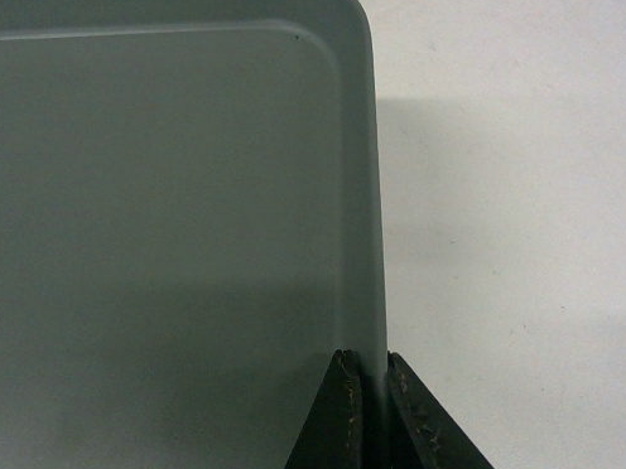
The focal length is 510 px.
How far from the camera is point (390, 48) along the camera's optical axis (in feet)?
0.81

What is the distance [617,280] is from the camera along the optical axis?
0.586ft

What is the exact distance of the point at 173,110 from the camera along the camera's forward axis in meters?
0.14

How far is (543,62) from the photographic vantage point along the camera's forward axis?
0.23 meters

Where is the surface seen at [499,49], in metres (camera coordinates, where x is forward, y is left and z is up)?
(0.238, -0.087, 0.086)

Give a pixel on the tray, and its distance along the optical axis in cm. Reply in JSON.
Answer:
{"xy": [129, 194], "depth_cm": 13.1}

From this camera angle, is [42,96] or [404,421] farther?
[42,96]

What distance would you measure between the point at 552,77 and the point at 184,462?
0.22m

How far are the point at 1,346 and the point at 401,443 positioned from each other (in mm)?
90

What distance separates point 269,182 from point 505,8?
186mm

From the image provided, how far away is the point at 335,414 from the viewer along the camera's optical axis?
0.257ft

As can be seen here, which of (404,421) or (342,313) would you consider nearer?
(404,421)

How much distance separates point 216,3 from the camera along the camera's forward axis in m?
0.15

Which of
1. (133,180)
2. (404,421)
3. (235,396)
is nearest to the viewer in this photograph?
(404,421)

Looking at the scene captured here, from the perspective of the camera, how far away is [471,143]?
0.703 ft

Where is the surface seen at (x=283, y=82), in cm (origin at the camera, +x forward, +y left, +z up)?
(14.6, 0.8, 4.3)

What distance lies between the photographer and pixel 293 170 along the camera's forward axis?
0.13 m

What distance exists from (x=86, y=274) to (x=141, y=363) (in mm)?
27
